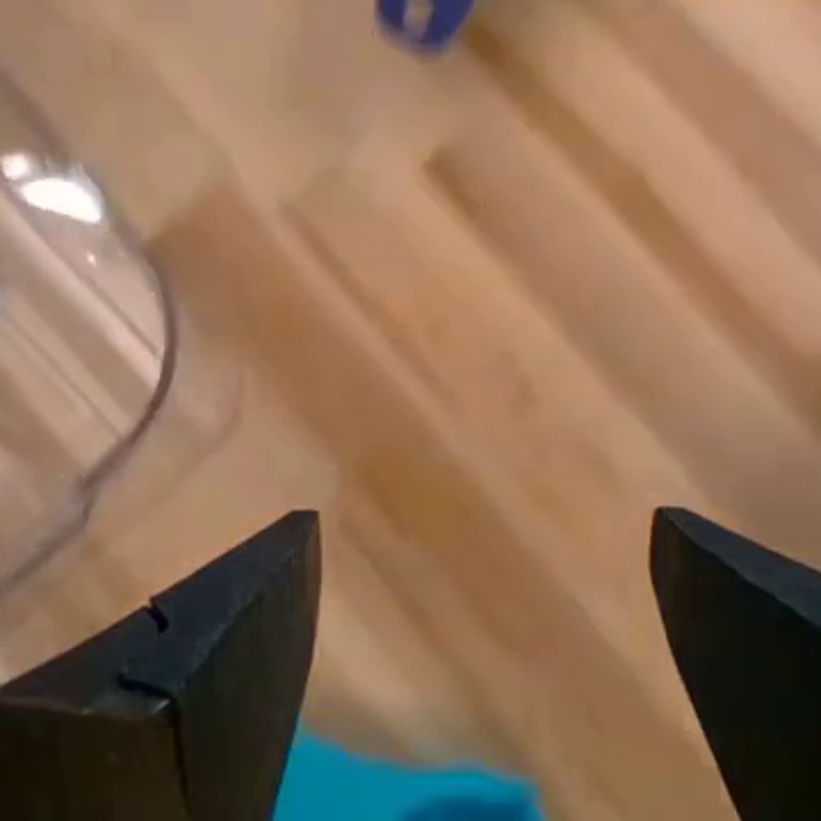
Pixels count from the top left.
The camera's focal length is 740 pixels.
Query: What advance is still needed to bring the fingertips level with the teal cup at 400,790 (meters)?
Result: 0.071 m
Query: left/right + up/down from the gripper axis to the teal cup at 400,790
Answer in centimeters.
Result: 1.8 cm to the left and 12.8 cm down
